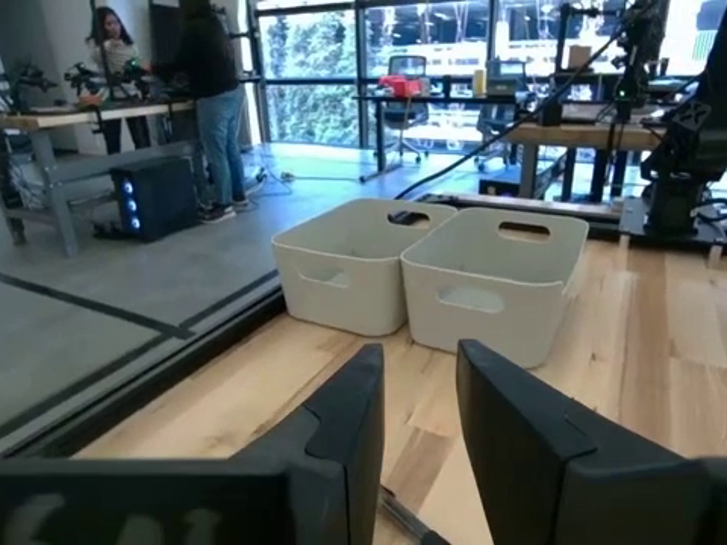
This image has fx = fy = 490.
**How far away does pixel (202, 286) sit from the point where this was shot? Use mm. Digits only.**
2719

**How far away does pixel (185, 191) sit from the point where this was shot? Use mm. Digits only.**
3630

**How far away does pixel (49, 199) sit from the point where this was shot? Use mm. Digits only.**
3129

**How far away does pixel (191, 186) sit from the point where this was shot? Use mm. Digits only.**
3657

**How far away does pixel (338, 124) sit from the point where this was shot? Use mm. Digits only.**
4589

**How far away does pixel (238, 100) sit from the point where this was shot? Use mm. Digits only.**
3536

